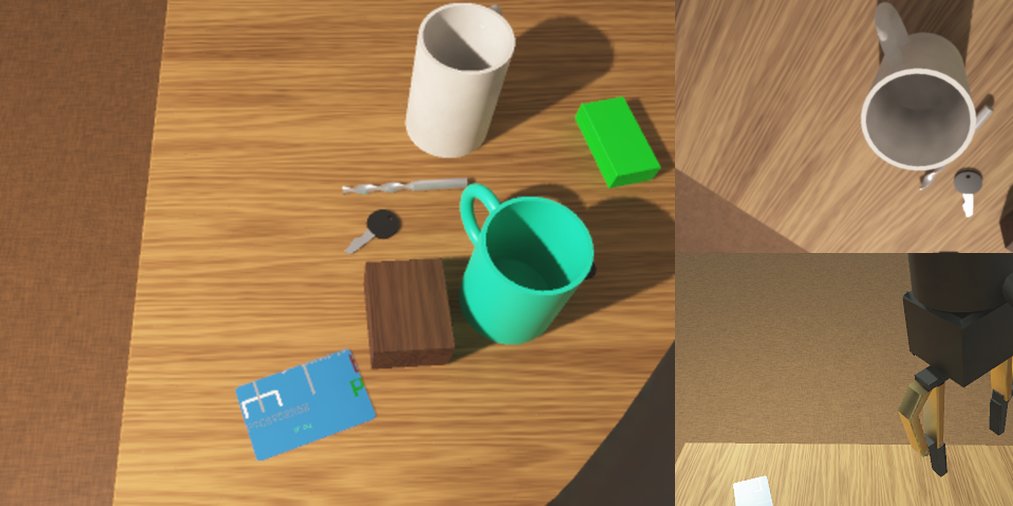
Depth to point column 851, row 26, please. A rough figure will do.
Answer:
about 13 inches
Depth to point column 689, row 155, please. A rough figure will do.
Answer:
about 17 inches
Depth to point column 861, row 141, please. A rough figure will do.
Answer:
about 15 inches
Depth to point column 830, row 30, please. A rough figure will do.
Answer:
about 13 inches
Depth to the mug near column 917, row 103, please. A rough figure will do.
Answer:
about 13 inches
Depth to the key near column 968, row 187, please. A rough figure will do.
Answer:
about 15 inches
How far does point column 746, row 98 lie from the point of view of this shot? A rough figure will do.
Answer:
about 15 inches
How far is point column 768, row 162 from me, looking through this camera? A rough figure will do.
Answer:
about 16 inches
